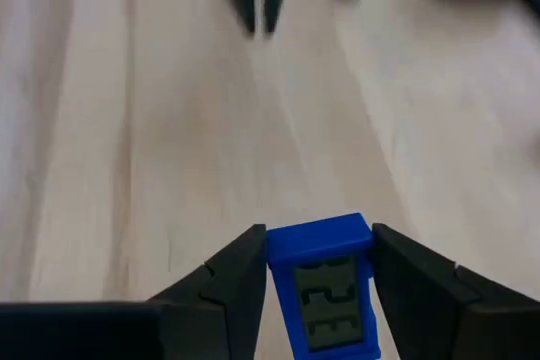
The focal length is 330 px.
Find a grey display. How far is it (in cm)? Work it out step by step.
Pixel: (323, 279)
Opposite edges: (301, 309), (358, 299)
Apparent size = sqrt((358 - 301)^2 + (309 - 299)^2) = 58 px
Real size ≈ 1.9 cm
Distance from the camera = focal length * real size / apparent size = 330 * 1.9 / 58 = 10.8 cm
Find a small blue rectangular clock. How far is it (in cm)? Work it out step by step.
Pixel: (317, 250)
Opposite edges: (277, 291), (368, 286)
Apparent size = sqrt((368 - 277)^2 + (291 - 286)^2) = 91 px
Real size ≈ 2.9 cm
Distance from the camera = focal length * real size / apparent size = 330 * 2.9 / 91 = 10.5 cm
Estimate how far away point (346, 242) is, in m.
0.10
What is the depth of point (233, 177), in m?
0.22
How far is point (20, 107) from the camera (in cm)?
21.0
